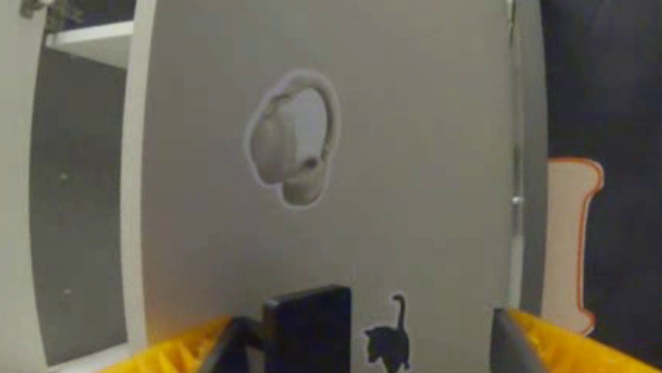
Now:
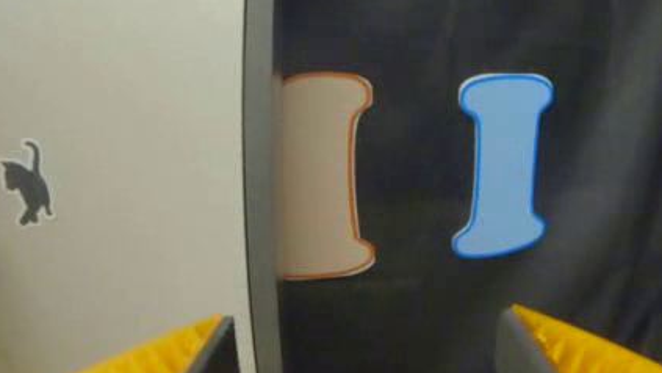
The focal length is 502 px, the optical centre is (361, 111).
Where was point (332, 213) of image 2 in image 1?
[563, 286]
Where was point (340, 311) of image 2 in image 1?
out of view
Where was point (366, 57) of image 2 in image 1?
[596, 141]
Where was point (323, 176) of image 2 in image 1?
[557, 251]
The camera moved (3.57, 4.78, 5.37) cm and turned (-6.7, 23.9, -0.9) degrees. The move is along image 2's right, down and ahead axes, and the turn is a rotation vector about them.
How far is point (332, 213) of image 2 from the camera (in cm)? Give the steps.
In image 1: (563, 286)
Lens distortion: too large to triangulate
Depth by eye ≈ 70.0 cm
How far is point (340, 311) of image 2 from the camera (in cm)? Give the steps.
In image 1: out of view, so can't triangulate
Depth by eye ≈ 71.8 cm
